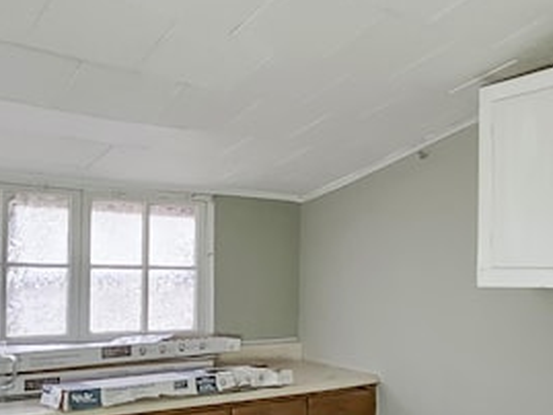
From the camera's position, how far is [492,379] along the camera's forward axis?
2789 mm

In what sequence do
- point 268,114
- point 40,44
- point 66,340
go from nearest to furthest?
point 40,44 < point 268,114 < point 66,340

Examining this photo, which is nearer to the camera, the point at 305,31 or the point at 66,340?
the point at 305,31

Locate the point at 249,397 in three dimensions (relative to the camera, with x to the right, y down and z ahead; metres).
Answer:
(-0.12, 0.85, 2.95)

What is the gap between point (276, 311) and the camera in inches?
152

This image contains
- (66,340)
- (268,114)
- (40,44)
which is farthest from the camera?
(66,340)

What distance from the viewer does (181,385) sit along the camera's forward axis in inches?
111

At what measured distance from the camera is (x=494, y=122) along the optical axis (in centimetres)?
242

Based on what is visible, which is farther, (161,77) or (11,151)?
(11,151)

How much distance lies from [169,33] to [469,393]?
1968mm

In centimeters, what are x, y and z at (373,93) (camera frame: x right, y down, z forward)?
(37, -42, 254)

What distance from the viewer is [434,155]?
312 cm

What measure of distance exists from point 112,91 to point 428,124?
1355 mm

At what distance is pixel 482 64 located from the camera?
7.81ft

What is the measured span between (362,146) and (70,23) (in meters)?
1.57

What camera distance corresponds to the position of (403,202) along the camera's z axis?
129 inches

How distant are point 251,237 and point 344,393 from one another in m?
1.05

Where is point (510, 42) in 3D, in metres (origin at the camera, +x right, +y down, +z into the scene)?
(0.78, -0.55, 2.24)

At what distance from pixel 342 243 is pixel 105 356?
1.40 m

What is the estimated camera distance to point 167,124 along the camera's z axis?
8.70ft

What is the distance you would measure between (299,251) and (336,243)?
0.34m

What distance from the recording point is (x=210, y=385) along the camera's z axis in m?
2.87

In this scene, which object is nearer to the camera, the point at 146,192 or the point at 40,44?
the point at 40,44
